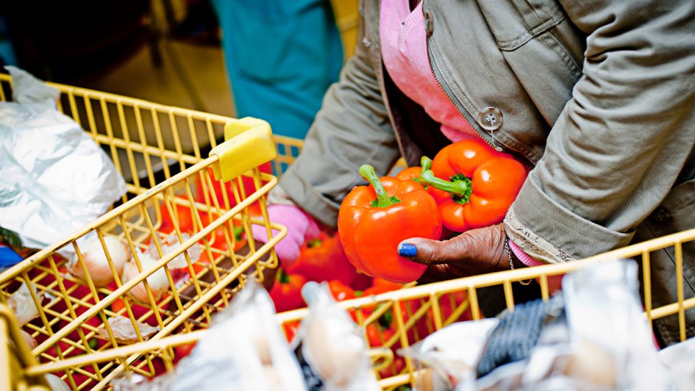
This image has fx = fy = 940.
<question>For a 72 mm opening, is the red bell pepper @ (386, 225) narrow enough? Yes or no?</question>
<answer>no</answer>
